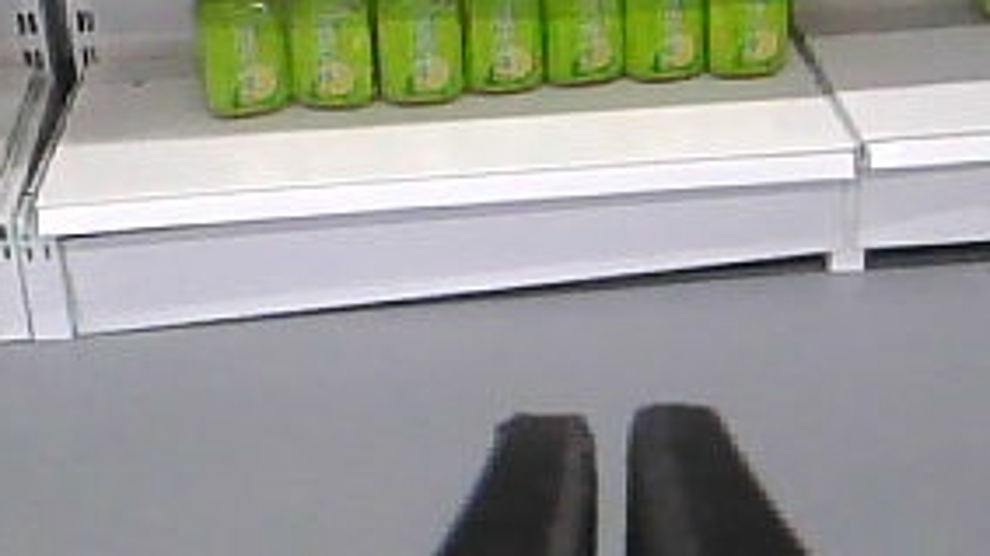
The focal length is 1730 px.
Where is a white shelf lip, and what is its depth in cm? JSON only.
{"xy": [145, 162], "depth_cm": 191.5}
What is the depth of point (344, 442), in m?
1.72
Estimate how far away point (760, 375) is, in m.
1.80
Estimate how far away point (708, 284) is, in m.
1.96
